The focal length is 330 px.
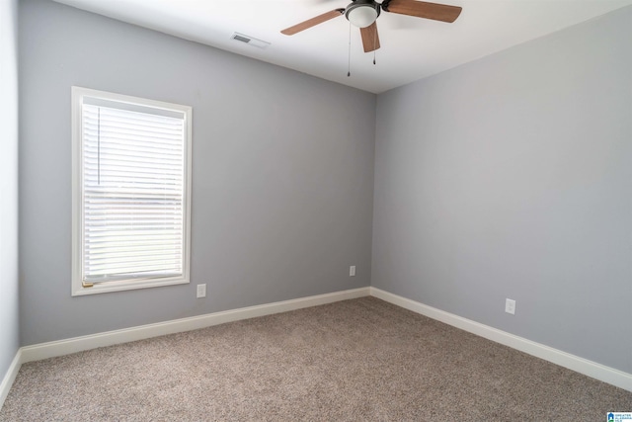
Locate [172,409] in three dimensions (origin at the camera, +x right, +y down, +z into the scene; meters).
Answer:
(-0.84, 1.16, 1.92)

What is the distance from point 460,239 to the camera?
333 centimetres

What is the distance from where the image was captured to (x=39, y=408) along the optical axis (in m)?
1.89

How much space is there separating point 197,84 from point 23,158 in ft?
4.71

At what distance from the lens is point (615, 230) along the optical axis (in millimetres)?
2330

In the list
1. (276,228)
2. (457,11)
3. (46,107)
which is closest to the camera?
(457,11)

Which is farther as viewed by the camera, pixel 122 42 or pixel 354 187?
pixel 354 187

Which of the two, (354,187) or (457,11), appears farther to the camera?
(354,187)

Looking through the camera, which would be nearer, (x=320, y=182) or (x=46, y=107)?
(x=46, y=107)

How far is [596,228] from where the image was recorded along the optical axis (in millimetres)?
2420

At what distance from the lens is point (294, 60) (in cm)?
334

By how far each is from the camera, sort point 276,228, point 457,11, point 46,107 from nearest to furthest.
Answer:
point 457,11, point 46,107, point 276,228

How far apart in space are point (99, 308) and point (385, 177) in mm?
3280

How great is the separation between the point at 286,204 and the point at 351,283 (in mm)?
1384

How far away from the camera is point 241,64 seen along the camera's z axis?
10.6 feet

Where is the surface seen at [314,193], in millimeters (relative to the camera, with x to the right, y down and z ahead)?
(-17, -207, 3812)

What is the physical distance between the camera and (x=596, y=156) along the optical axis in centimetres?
242

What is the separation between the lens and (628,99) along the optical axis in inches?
89.7

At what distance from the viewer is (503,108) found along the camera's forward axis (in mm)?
2980

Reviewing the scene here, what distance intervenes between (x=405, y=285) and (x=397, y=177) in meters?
1.30

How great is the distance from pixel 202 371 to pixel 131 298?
0.96 meters

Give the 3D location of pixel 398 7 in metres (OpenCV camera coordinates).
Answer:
(0.51, -1.26, 2.02)

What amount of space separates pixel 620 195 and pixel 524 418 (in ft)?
5.46
